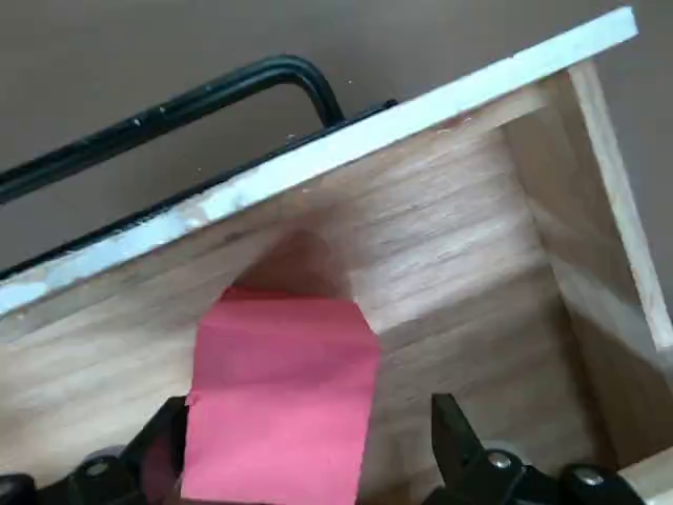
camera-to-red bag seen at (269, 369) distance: 13.1 centimeters
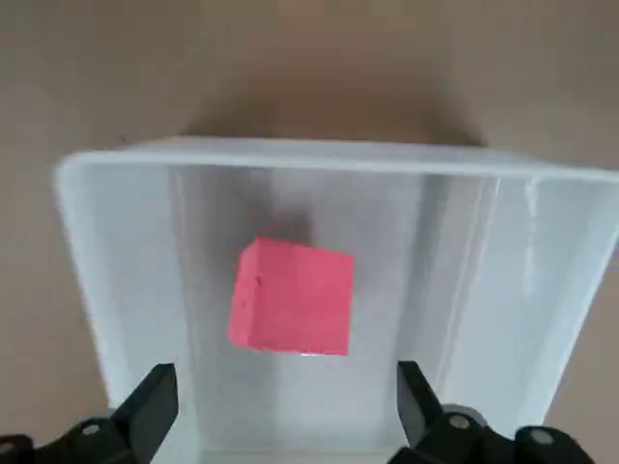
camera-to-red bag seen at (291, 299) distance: 22.3 centimeters
